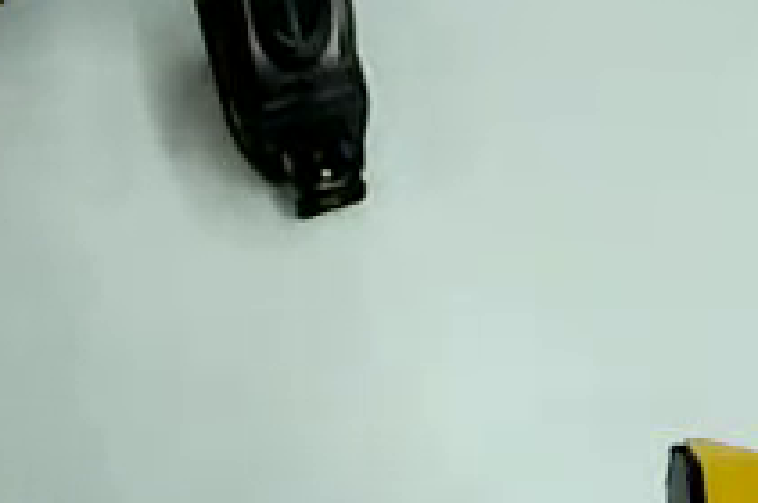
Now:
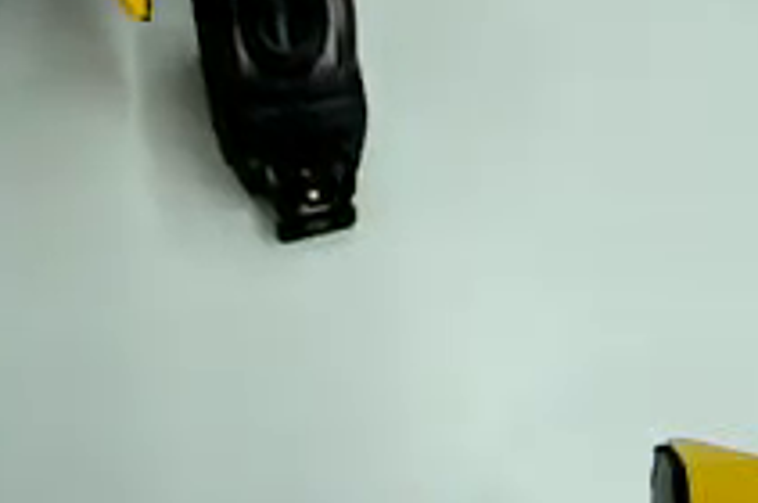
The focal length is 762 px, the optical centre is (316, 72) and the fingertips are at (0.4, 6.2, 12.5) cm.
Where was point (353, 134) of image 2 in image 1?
[356, 119]
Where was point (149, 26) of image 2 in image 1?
[151, 35]
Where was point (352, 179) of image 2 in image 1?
[360, 157]
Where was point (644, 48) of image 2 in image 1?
[608, 32]
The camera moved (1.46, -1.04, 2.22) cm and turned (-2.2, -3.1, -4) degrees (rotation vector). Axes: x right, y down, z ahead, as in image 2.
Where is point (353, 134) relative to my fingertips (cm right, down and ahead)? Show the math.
Match in image 1: (356, 119)
Lens distortion: small
With the camera's turn undone = (356, 119) rotated by (2.2, 3.1, 4) degrees = (395, 94)
Parallax in x = 395 - 353 = 42 px
Pixels from centre = 395 - 316 = 79 px
Depth = (focal length * move right - pixels from centre * move ahead) / parallax = (762 * 1.46 - 79 * 2.22) / 42 = (1112.52 - 175.38) / 42 = 937.14 / 42 = 22.3 cm
Right of the camera = (x - centre x) * depth / focal length = (353 - 316) * 22.3 / 762 = 1.1 cm
Down from the camera = (y - centre y) * depth / focal length = (134 - 72) * 22.3 / 762 = 1.8 cm
From the fingertips = (right, down, depth) - fingertips = (1.1, 1.8, 22.3) - (0.4, 6.2, 12.5) = (0.7, -4.4, 9.8) cm
If I closed now, would that point be between the fingertips? no
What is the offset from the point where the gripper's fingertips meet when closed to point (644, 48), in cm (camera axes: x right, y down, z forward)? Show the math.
Match in image 1: (608, 32)
Lens distortion: large, but it has little effect on this depth
With the camera's turn undone = (608, 32) rotated by (2.2, 3.1, 4) degrees = (660, 24)
Parallax in y = 24 - 48 = -24 px
Pixels from centre = 24 - 72 = -48 px
Depth = (focal length * move down - pixels from centre * move ahead) / parallax = (762 * (-1.04) - (-48) * 2.22) / (-24) = (-792.48 - (-106.56)) / (-24) = -685.92 / (-24) = 28.6 cm
Right of the camera ≈ 13.1 cm
Down from the camera ≈ -1.0 cm
From the fingertips = (right, down, depth) - fingertips = (13.1, -1.0, 28.6) - (0.4, 6.2, 12.5) = (12.7, -7.2, 16.1) cm
If I closed now, would that point be between the fingertips? no
